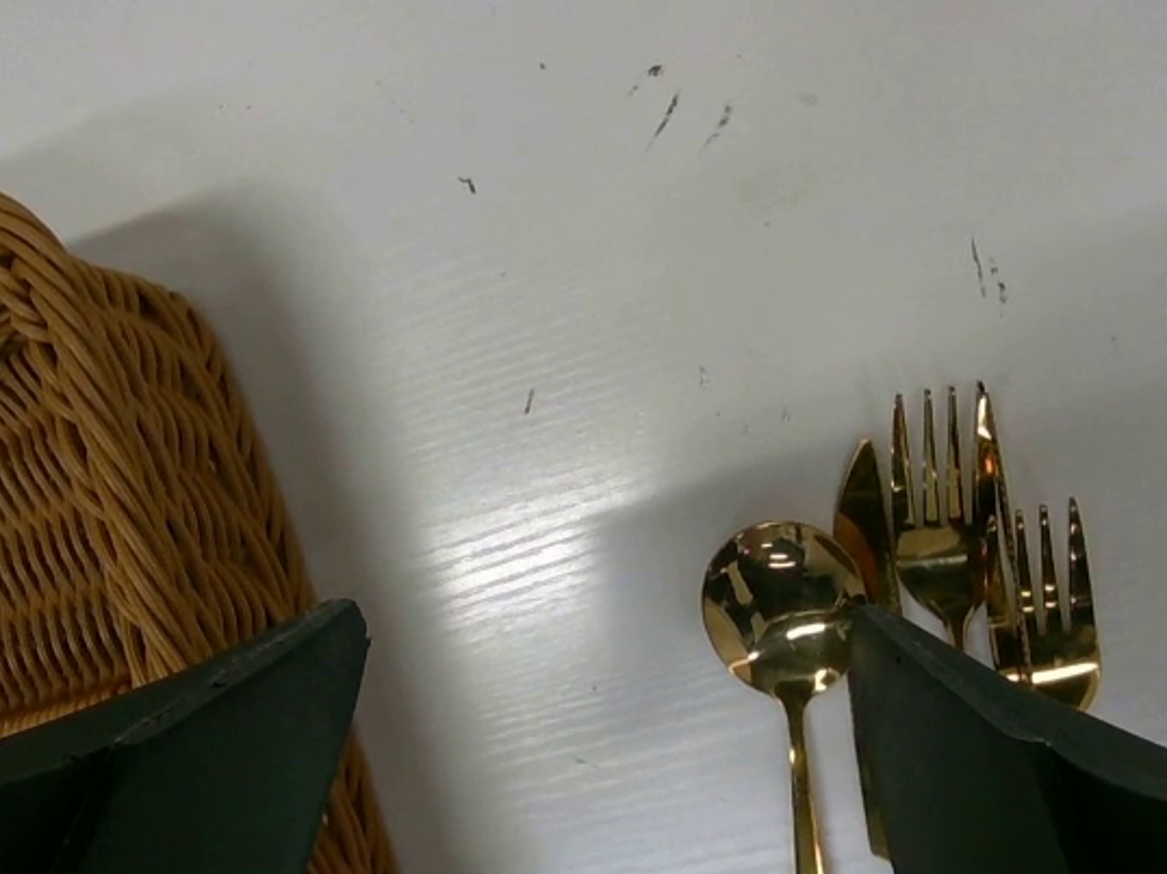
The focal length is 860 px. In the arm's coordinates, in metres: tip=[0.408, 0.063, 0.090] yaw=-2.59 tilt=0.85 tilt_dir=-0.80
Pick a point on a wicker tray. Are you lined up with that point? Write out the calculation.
Wicker tray: pixel (107, 536)
Going straight down, the gripper lands at: (683, 576)
Error right in the picture: about -0.118 m
Error up in the picture: about 0.012 m
Picture right, in the arm's axes = (cos(yaw), sin(yaw)) = (cos(-2.59), sin(-2.59)) = (-0.852, -0.524)
Picture up, in the arm's axes = (-sin(yaw), cos(yaw)) = (0.524, -0.852)
Move = error right * picture right + error up * picture up = -0.118 * (-0.852, -0.524) + 0.012 * (0.524, -0.852) = (0.107, 0.052) m
Goal = tip + move = (0.408, 0.063) + (0.107, 0.052) = (0.515, 0.115) m
Length of the move = sqrt(0.107^2 + 0.052^2) = 0.119 m
Lined up (within 0.02 m)? 0.119 >= 0.02, so no
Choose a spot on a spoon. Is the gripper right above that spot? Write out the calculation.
Spoon: pixel (781, 586)
Going straight down, the gripper lands at: (683, 576)
Error right in the picture: about 0.028 m
Error up in the picture: about 0.002 m
Picture right, in the arm's axes = (cos(yaw), sin(yaw)) = (cos(-2.59), sin(-2.59)) = (-0.852, -0.524)
Picture up, in the arm's axes = (-sin(yaw), cos(yaw)) = (0.524, -0.852)
Move = error right * picture right + error up * picture up = 0.028 * (-0.852, -0.524) + 0.002 * (0.524, -0.852) = (-0.023, -0.016) m
Goal = tip + move = (0.408, 0.063) + (-0.023, -0.016) = (0.385, 0.047) m
Length of the move = sqrt((-0.023)^2 + (-0.016)^2) = 0.028 m
Lined up (within 0.02 m)? 0.028 >= 0.02, so no
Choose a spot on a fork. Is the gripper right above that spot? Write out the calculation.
Fork: pixel (935, 541)
Going straight down, the gripper lands at: (683, 576)
Error right in the picture: about 0.062 m
Error up in the picture: about 0.011 m
Picture right, in the arm's axes = (cos(yaw), sin(yaw)) = (cos(-2.59), sin(-2.59)) = (-0.852, -0.524)
Picture up, in the arm's axes = (-sin(yaw), cos(yaw)) = (0.524, -0.852)
Move = error right * picture right + error up * picture up = 0.062 * (-0.852, -0.524) + 0.011 * (0.524, -0.852) = (-0.047, -0.042) m
Goal = tip + move = (0.408, 0.063) + (-0.047, -0.042) = (0.361, 0.021) m
Length of the move = sqrt((-0.047)^2 + (-0.042)^2) = 0.063 m
Lined up (within 0.02 m)? 0.063 >= 0.02, so no
